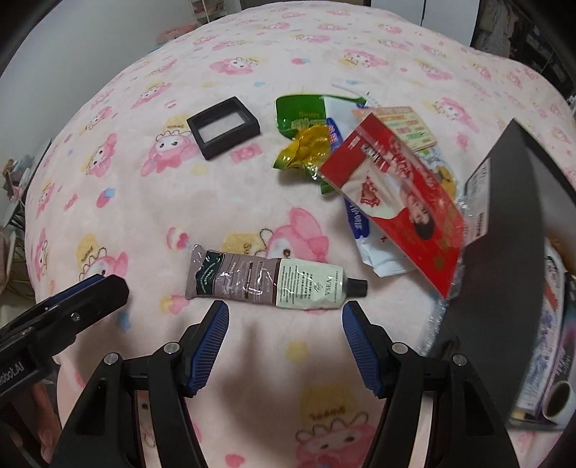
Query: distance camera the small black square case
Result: 22.2 centimetres.
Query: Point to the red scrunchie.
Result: I can't tell, because I don't see any red scrunchie.
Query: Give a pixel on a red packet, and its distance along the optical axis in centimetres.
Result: (396, 187), 14.1 centimetres
